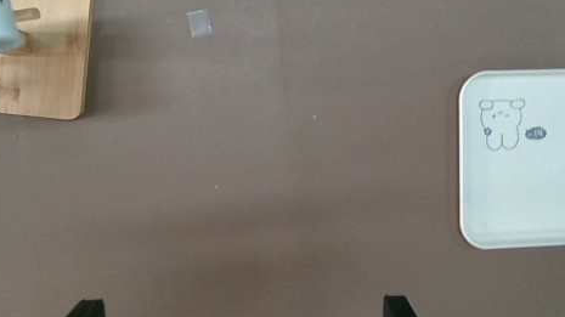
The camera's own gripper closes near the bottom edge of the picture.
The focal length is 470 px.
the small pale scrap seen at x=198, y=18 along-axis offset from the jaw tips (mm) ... 405
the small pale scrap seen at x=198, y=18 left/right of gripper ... left
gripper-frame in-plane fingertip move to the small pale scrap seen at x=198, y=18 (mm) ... left by 83 and up by 159
